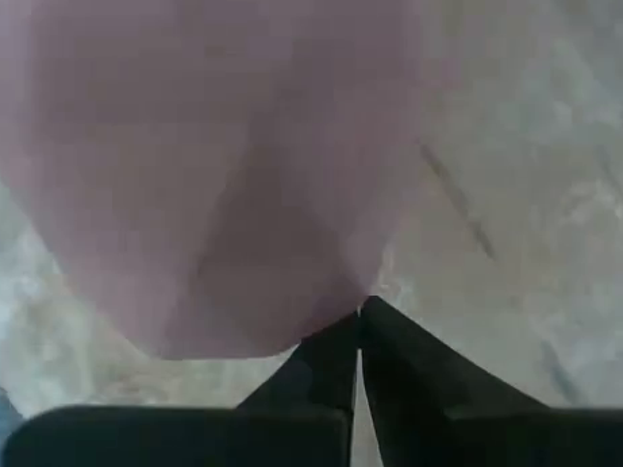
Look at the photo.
### Pixel x=572, y=394 is how far from the camera? Roughly is fine.
The depth is 5 inches.

### How much more distant from the viewpoint is pixel x=47, y=350 than pixel x=446, y=355? Roughly is fine.
4 inches farther.

### Is pixel x=457, y=112 located more distant from the camera compared to pixel x=152, y=373? True or false?
False

### Find the distance between pixel x=445, y=126 and the camera. Roughly is fine.
It's 5 inches away.

### How far does pixel x=438, y=66 lie from the point of view of this shot? Roughly is fine.
Its depth is about 5 inches.

### What is the true 3D distance from pixel x=446, y=355 to pixel x=47, y=350? Roughly is fine.
Around 6 inches.

### Pixel x=572, y=394 from pixel x=445, y=126, distance? Roughly is fine.
Close to 4 inches.

